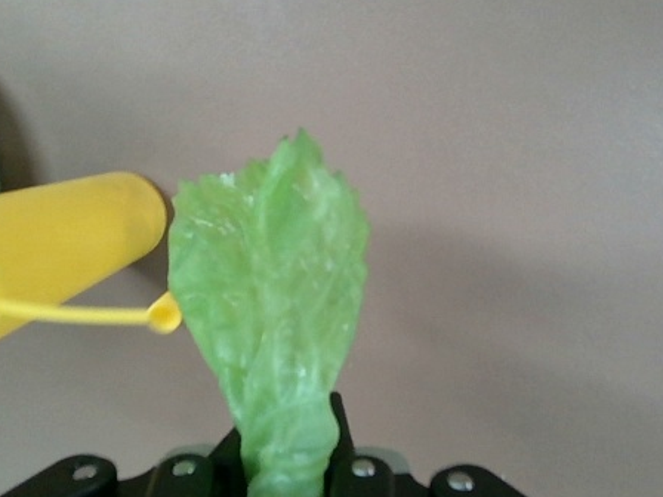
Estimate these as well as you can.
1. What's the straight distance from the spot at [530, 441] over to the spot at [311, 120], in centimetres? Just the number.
20.7
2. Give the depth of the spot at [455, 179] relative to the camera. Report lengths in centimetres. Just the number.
28.3
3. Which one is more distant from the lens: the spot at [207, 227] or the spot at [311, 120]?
spot at [311, 120]
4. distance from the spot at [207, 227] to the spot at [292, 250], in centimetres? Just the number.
2.8
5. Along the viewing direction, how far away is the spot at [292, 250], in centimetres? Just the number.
13.0
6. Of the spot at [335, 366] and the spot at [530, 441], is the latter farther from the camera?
Yes.
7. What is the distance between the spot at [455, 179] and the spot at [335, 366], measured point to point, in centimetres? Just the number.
17.6
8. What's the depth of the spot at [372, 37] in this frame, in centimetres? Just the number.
27.3
